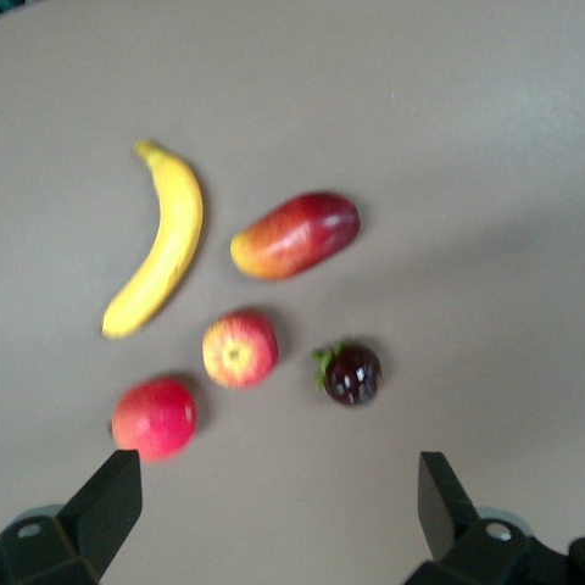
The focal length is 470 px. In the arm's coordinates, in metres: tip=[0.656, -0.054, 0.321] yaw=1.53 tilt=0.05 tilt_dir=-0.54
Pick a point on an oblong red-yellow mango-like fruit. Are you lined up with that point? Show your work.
Oblong red-yellow mango-like fruit: at (315, 224)
Spot straight below the gripper: (307, 317)
Offset right in the picture ≈ 0.010 m
Offset up in the picture ≈ 0.091 m
Picture right, in the arm's axes = (cos(yaw), sin(yaw)) = (cos(1.53), sin(1.53)) = (0.041, 0.999)
Picture up, in the arm's axes = (-sin(yaw), cos(yaw)) = (-0.999, 0.041)
Move = offset right × picture right + offset up × picture up = 0.010 × (0.041, 0.999) + 0.091 × (-0.999, 0.041) = (-0.090, 0.014) m
New position = tip + move = (0.656, -0.054) + (-0.090, 0.014) = (0.566, -0.040) m
Length of the move = √((-0.090)² + 0.014²) = 0.091 m
Lined up (within 0.02 m)? 0.091 ≥ 0.02, so no
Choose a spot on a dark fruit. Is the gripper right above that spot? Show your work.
Dark fruit: at (350, 368)
Spot straight below the gripper: (307, 317)
Offset right in the picture ≈ 0.041 m
Offset up in the picture ≈ -0.041 m
Picture right, in the arm's axes = (cos(yaw), sin(yaw)) = (cos(1.53), sin(1.53)) = (0.041, 0.999)
Picture up, in the arm's axes = (-sin(yaw), cos(yaw)) = (-0.999, 0.041)
Move = offset right × picture right + offset up × picture up = 0.041 × (0.041, 0.999) + (-0.041) × (-0.999, 0.041) = (0.043, 0.039) m
New position = tip + move = (0.656, -0.054) + (0.043, 0.039) = (0.699, -0.015) m
Length of the move = √(0.043² + 0.039²) = 0.058 m
Lined up (within 0.02 m)? 0.058 ≥ 0.02, so no
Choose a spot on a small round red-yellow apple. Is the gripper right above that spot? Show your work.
Small round red-yellow apple: at (239, 344)
Spot straight below the gripper: (307, 317)
Offset right in the picture ≈ -0.061 m
Offset up in the picture ≈ -0.013 m
Picture right, in the arm's axes = (cos(yaw), sin(yaw)) = (cos(1.53), sin(1.53)) = (0.041, 0.999)
Picture up, in the arm's axes = (-sin(yaw), cos(yaw)) = (-0.999, 0.041)
Move = offset right × picture right + offset up × picture up = -0.061 × (0.041, 0.999) + (-0.013) × (-0.999, 0.041) = (0.010, -0.061) m
New position = tip + move = (0.656, -0.054) + (0.010, -0.061) = (0.666, -0.115) m
Length of the move = √(0.010² + (-0.061)²) = 0.062 m
Lined up (within 0.02 m)? 0.062 ≥ 0.02, so no
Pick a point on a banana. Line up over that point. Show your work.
Banana: at (152, 283)
Spot straight below the gripper: (307, 317)
Offset right in the picture ≈ -0.144 m
Offset up in the picture ≈ 0.041 m
Picture right, in the arm's axes = (cos(yaw), sin(yaw)) = (cos(1.53), sin(1.53)) = (0.041, 0.999)
Picture up, in the arm's axes = (-sin(yaw), cos(yaw)) = (-0.999, 0.041)
Move = offset right × picture right + offset up × picture up = -0.144 × (0.041, 0.999) + 0.041 × (-0.999, 0.041) = (-0.047, -0.142) m
New position = tip + move = (0.656, -0.054) + (-0.047, -0.142) = (0.609, -0.196) m
Length of the move = √((-0.047)² + (-0.142)²) = 0.150 m
Lined up before moving (within 0.02 m)? 0.150 ≥ 0.02, so no
